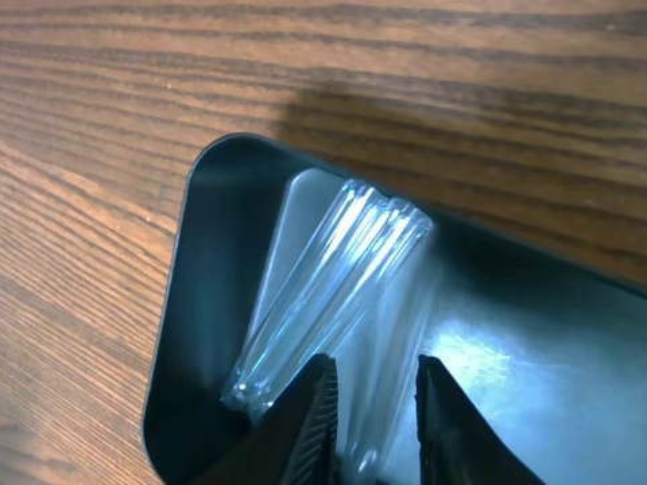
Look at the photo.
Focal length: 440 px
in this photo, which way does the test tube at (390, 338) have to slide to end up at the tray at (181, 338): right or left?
Left

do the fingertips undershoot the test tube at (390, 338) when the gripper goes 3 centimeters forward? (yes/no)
Yes

